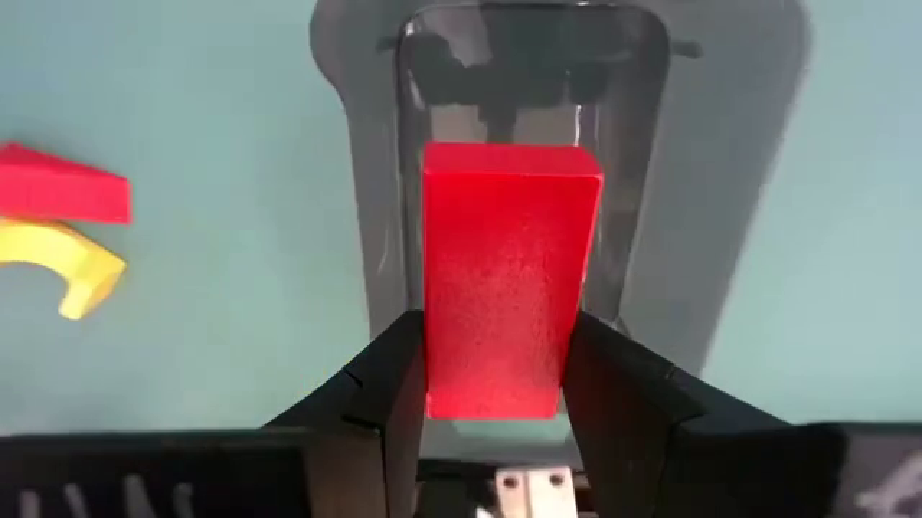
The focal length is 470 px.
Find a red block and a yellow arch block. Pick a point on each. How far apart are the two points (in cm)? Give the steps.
Red block: at (510, 194), depth ≈ 8.1 cm
Yellow arch block: at (43, 243), depth ≈ 25.9 cm
Difference in the image plane ≈ 24.0 cm
Depth difference = 25.9 - 8.1 = 17.8 cm
Straight-line distance = sqrt(difference in the image plane^2 + depth difference^2) = sqrt(24.0^2 + 17.8^2) = 29.9 cm
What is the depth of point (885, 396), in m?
0.277
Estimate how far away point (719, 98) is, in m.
0.210
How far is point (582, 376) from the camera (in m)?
0.089
